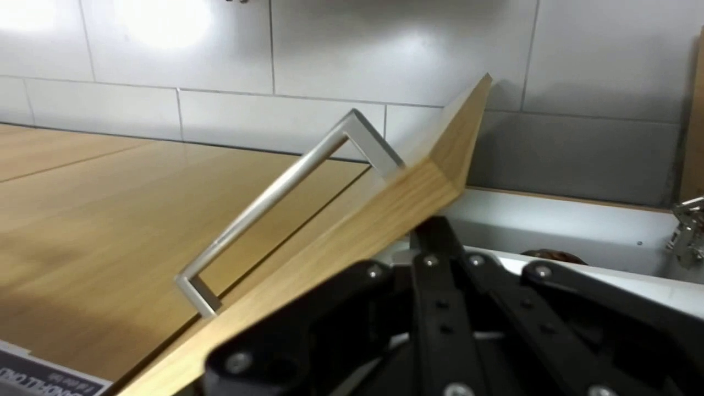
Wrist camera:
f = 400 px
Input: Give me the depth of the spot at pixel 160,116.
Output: Roughly 121 centimeters
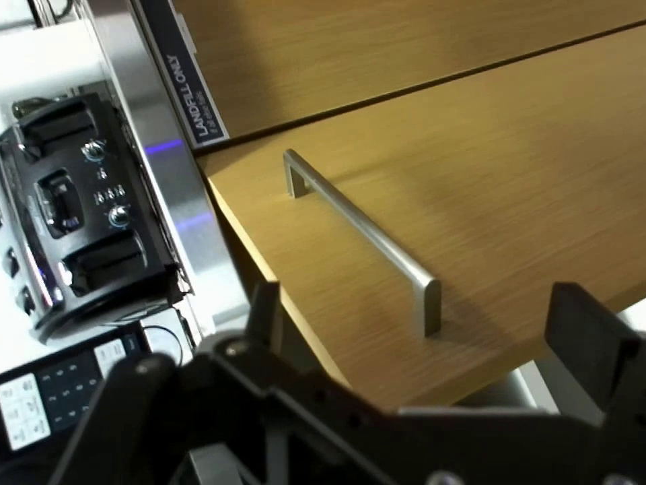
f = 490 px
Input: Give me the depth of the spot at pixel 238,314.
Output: Roughly 38 centimeters
